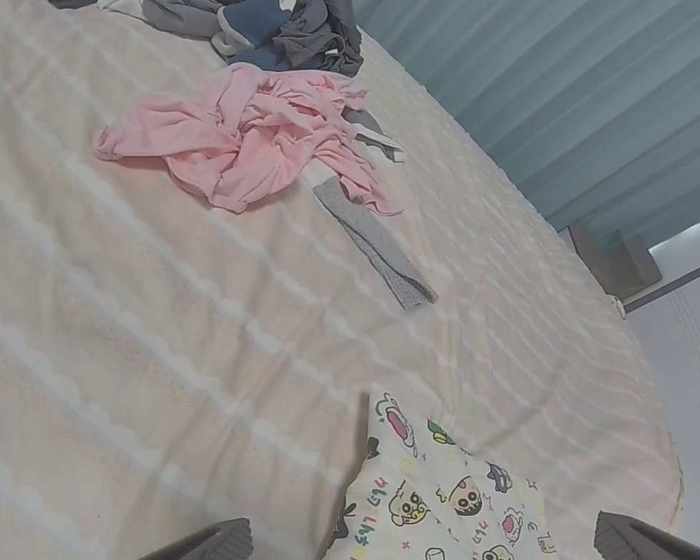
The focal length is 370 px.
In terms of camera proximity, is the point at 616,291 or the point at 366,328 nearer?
the point at 366,328

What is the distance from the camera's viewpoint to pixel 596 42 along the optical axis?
1.085m

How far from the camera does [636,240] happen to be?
152.7 centimetres

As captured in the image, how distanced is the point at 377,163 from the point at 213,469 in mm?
578

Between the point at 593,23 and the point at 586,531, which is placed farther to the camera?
the point at 593,23

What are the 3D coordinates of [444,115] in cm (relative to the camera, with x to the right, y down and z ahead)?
(29.0, -55.0, 115.8)

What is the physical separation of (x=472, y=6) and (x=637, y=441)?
1.534 meters

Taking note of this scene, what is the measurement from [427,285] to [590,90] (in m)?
1.286

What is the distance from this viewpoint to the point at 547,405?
0.602 meters

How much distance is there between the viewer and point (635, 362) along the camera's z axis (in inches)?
33.59

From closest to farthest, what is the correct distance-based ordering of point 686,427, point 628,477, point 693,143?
point 628,477, point 686,427, point 693,143

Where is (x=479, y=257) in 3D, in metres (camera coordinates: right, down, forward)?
(0.266, -0.052, 0.742)

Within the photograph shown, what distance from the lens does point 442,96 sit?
4.725ft

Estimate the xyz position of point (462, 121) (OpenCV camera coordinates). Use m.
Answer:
(0.450, -0.681, 1.474)

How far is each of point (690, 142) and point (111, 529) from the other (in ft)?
6.516

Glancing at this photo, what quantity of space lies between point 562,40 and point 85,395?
165.1 centimetres

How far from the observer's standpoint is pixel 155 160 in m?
0.399

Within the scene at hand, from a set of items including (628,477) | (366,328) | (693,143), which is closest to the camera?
(366,328)

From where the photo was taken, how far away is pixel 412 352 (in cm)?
47.1

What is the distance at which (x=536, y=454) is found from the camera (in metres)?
0.505

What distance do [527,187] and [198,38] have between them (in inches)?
56.06

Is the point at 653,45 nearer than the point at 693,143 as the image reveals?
Yes

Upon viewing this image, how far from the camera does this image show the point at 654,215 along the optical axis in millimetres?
1420
